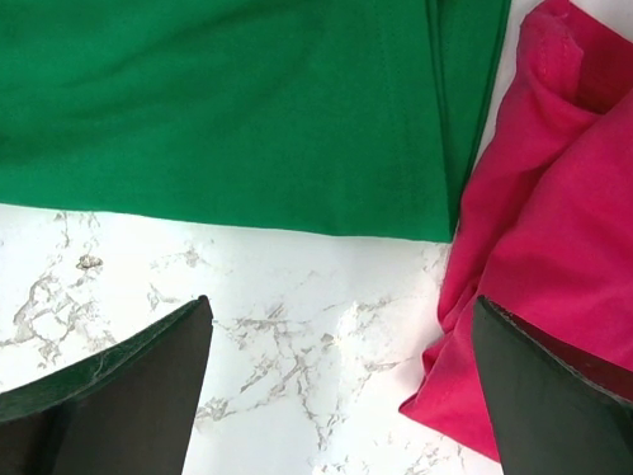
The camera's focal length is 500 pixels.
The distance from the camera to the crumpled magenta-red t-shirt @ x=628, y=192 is 17.7 cm.
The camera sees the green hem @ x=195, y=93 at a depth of 21.2 cm.
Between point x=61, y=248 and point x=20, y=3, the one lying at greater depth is point x=61, y=248.
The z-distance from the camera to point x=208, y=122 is 21.5 cm.
